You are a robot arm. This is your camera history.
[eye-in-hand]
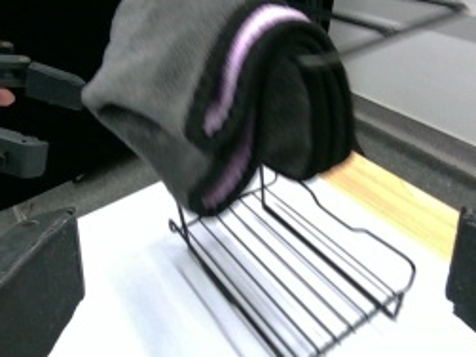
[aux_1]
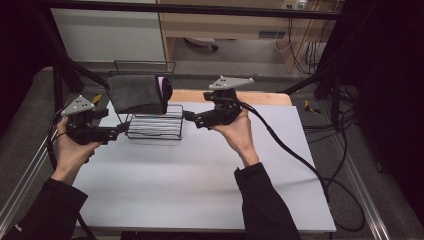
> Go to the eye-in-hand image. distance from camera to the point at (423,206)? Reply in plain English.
It's 50.6 centimeters away.
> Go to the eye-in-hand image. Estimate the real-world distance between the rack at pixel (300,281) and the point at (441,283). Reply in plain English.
It's about 13.4 centimeters.
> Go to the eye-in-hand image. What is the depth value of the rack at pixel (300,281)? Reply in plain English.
41.1 centimeters.
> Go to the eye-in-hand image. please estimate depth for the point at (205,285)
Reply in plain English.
Estimated at 41.7 centimeters.
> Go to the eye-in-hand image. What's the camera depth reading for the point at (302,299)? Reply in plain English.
Its depth is about 39.6 centimeters.
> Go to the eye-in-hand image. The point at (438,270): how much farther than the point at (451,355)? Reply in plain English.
My estimate is 7.1 centimeters.
